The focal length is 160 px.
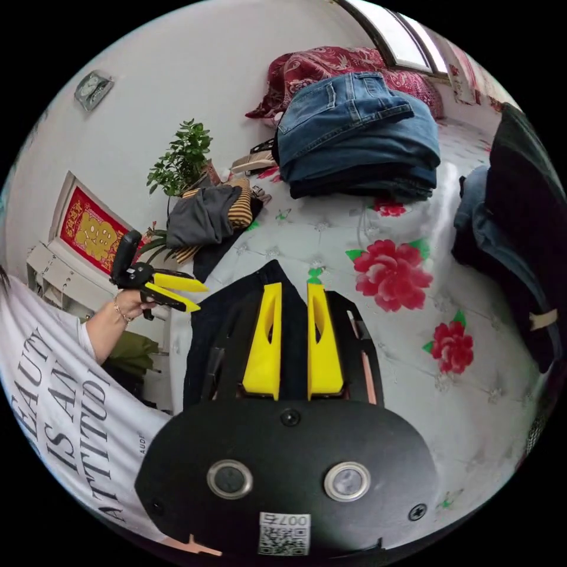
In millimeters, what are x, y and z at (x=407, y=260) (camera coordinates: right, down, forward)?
(228, -51, 253)

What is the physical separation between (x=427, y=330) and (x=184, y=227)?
683 millimetres

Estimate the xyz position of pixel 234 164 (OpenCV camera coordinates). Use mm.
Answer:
(-313, -780, 846)

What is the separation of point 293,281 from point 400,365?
0.248 m

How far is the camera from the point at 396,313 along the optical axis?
8.88 inches

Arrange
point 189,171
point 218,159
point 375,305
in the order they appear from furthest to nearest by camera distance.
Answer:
point 218,159, point 189,171, point 375,305

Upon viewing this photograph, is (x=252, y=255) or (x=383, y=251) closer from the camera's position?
(x=383, y=251)

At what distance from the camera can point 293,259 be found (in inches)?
14.58

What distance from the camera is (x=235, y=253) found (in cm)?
48.0

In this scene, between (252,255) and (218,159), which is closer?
(252,255)

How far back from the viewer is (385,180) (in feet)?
0.972

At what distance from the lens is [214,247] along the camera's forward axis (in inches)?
19.79

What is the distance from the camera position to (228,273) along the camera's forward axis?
1.471 ft

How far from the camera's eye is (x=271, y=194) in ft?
1.896

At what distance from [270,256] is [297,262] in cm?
8.0

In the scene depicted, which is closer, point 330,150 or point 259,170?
point 330,150

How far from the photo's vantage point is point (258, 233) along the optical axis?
0.480m

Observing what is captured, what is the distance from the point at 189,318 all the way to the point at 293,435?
18.92 inches

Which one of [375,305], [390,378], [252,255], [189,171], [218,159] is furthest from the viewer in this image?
[218,159]

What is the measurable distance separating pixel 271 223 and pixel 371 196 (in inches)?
11.63

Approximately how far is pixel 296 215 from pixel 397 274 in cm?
31.4

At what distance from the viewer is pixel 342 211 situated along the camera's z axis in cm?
37.8

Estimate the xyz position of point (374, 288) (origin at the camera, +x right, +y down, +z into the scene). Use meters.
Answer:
(0.156, 0.000, 0.261)
